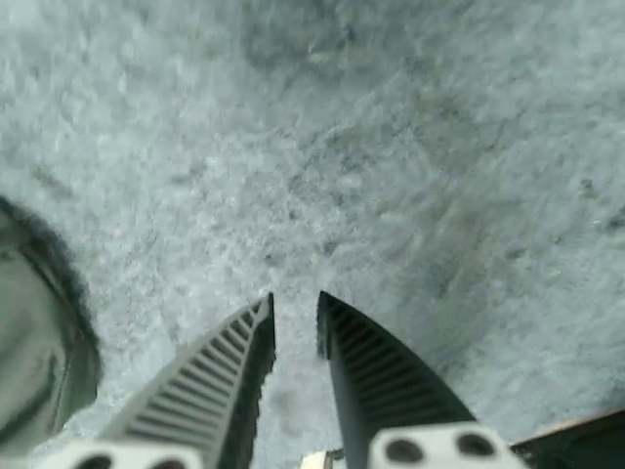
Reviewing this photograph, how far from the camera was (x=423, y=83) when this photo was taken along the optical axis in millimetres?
176

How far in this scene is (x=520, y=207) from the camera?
0.656ft

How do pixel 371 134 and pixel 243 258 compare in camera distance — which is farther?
pixel 243 258

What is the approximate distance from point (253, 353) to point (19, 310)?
0.438 feet

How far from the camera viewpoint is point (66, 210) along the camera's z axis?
191 mm

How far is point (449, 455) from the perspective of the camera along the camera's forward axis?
71 mm

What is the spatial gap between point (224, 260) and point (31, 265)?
7.8 centimetres

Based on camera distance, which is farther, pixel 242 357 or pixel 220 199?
pixel 220 199

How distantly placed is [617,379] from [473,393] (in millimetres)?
83

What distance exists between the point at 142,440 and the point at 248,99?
13.3 cm

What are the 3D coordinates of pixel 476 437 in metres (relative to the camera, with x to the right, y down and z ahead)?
(0.028, 0.035, 0.076)

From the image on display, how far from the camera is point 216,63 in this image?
16.9 cm

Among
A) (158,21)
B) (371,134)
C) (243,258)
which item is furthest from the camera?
(243,258)

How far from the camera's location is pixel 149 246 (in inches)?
7.88

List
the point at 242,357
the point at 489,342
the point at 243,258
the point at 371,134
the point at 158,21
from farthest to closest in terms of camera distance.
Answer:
1. the point at 489,342
2. the point at 243,258
3. the point at 371,134
4. the point at 158,21
5. the point at 242,357

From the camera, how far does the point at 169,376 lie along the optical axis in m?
0.094

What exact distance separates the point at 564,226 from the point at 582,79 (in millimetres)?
65

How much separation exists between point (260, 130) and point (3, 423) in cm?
18.3

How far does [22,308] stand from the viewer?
0.603 feet

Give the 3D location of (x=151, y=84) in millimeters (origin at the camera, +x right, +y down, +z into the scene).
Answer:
(-61, -58, 171)

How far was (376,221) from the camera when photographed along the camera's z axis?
199mm

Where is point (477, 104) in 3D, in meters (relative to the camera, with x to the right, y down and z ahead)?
(0.068, -0.053, 0.180)

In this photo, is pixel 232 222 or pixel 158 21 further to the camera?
pixel 232 222
